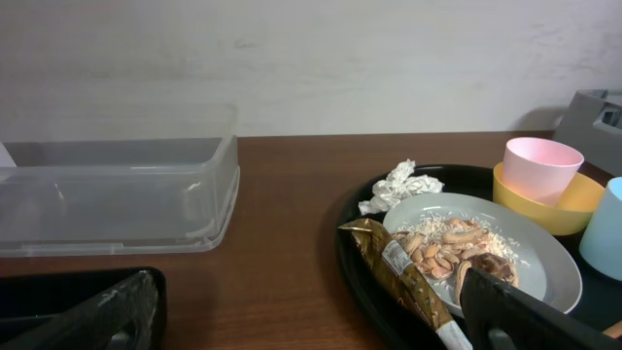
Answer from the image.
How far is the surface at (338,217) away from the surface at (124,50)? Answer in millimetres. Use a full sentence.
The direct distance between the surface at (338,217) and the surface at (124,50) works out to 453 mm.

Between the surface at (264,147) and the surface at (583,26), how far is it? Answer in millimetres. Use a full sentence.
The surface at (583,26) and the surface at (264,147) are 629 mm apart.

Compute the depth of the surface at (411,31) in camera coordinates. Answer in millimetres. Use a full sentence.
The camera sees the surface at (411,31) at a depth of 553 mm.

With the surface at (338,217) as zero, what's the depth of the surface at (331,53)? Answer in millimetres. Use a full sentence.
The depth offset of the surface at (331,53) relative to the surface at (338,217) is 153 mm.

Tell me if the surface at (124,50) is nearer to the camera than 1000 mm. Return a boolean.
True

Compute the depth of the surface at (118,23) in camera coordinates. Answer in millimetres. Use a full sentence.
The surface at (118,23) lies at roughly 505 mm from the camera.

